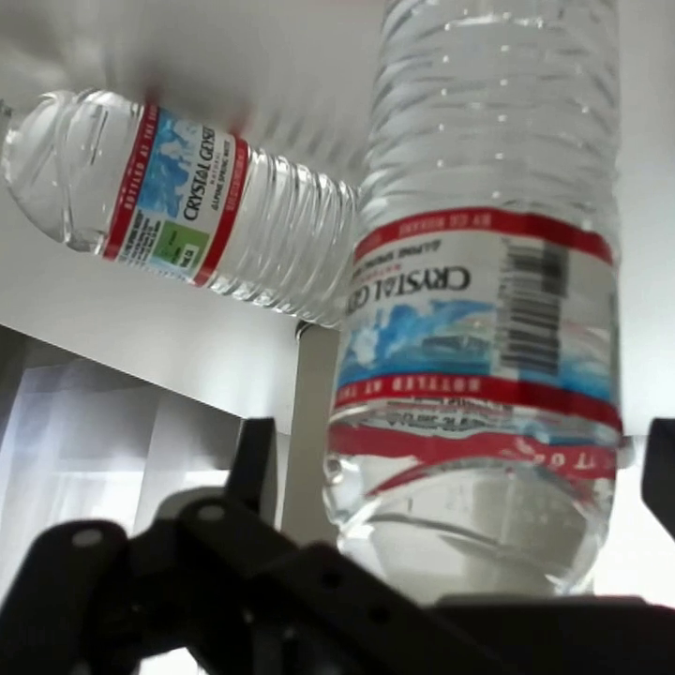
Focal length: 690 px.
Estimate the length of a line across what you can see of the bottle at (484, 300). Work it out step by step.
Actual size ~ 5.8 cm
Endpoints: (347, 300), (617, 300)
Size in pixels = 617 - 347 = 270 px
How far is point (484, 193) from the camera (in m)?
0.145
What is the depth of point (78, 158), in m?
0.243
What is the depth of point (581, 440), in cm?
12.9
